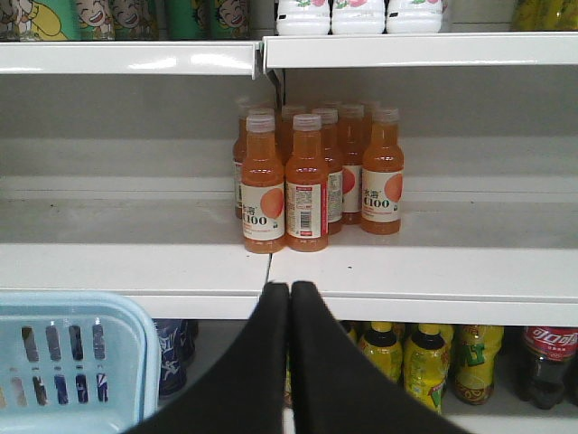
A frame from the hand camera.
Which object, the point at (413, 59) or the point at (489, 355), has more distance to the camera?
Answer:
point at (489, 355)
In terms of depth, which comes first from the camera: the point at (81, 346) or the point at (460, 198)?
Answer:
point at (81, 346)
Please tell me the depth of the point at (151, 68) as seen from the camera. Report lengths in mm. No need to be exact.
Answer:
453
Seen from the camera, which is farther off, the point at (42, 406) or the point at (275, 181)?
Answer:
point at (275, 181)
